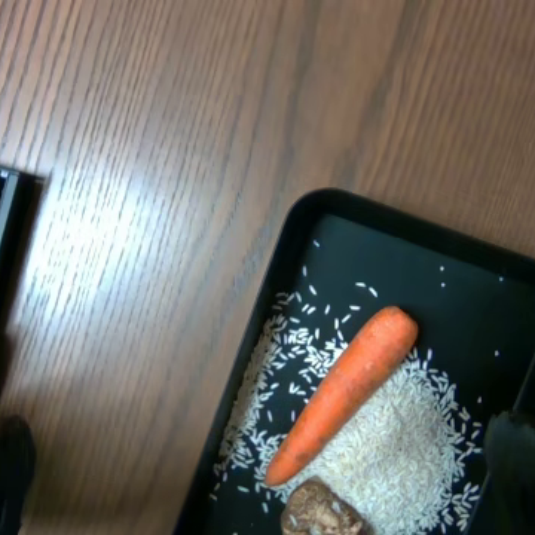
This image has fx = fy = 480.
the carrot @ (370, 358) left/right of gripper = Right.
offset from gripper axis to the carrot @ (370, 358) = Right 6.4 cm; down 9.6 cm.
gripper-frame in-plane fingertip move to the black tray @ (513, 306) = Right 15.7 cm; down 8.0 cm.
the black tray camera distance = 29.8 cm.
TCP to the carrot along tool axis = 15.6 cm.
